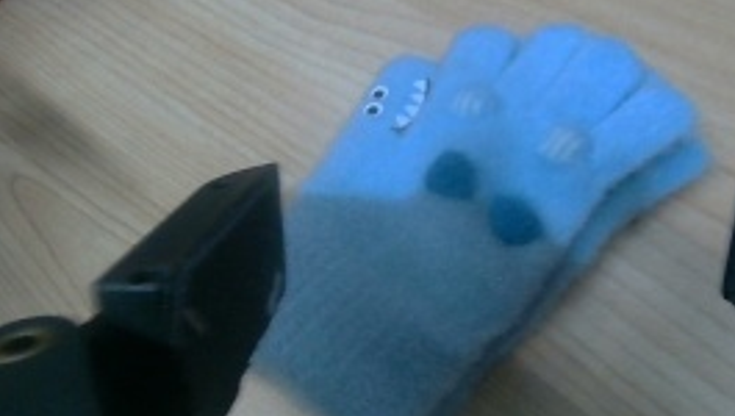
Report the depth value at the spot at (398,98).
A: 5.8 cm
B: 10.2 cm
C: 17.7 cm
C
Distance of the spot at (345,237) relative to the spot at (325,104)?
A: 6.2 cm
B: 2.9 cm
A
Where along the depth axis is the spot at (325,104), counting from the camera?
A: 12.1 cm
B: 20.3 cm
B
